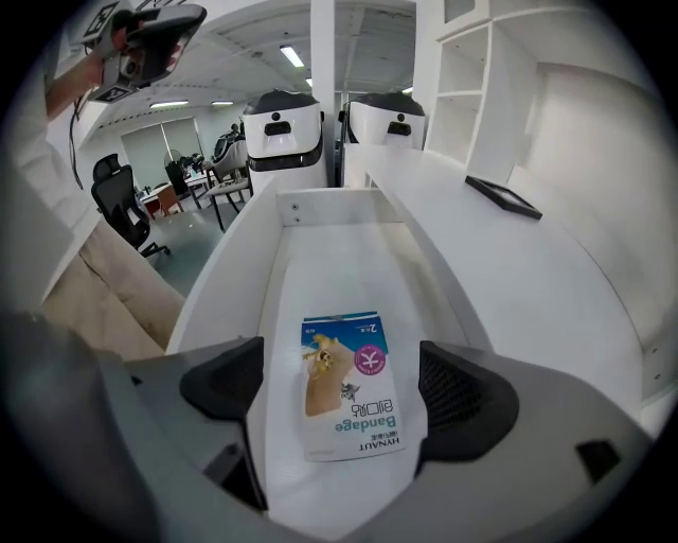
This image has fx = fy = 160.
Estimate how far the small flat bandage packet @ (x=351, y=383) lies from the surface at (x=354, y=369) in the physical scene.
Approx. 14mm
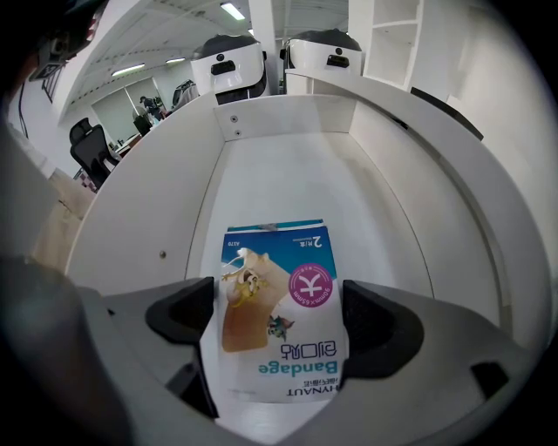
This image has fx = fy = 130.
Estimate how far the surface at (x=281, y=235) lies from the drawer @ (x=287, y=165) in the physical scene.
Approx. 132mm
